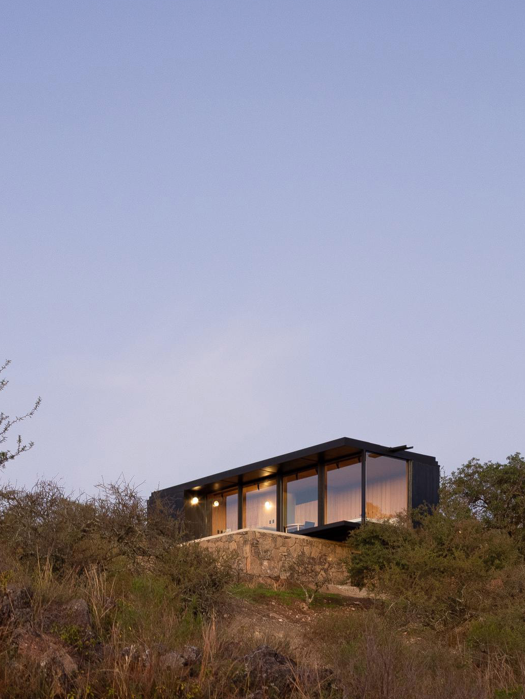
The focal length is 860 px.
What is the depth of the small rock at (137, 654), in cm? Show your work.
Endpoints: (120, 651), (150, 661)
Actual size ≈ 25.9 cm
Size in pixels = √((150 - 120)² + (661 - 651)²) = 32 px
Depth = focal length × actual size / size in pixels = 860 × 25.9 / 32 = 696.1 cm
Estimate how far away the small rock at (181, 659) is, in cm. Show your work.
Endpoints: (162, 666), (201, 652)
Actual size ≈ 34.3 cm
Size in pixels = √((201 - 162)² + (666 - 652)²) = 41 px
Depth = focal length × actual size / size in pixels = 860 × 34.3 / 41 = 719.5 cm
